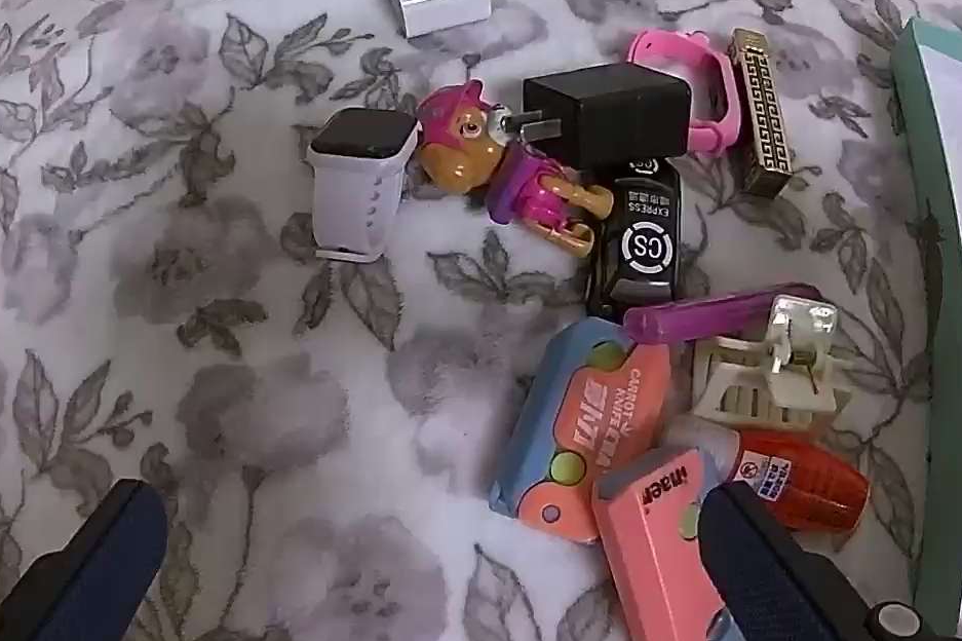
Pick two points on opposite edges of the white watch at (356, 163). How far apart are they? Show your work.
Actual span ~ 6.2 cm
Opposite edges: (329, 258), (373, 109)
Span in the image = sqrt((373 - 329)**2 + (258 - 109)**2) = 155 px
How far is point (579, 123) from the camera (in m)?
0.21
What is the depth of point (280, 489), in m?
0.22
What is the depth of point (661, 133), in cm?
22.4
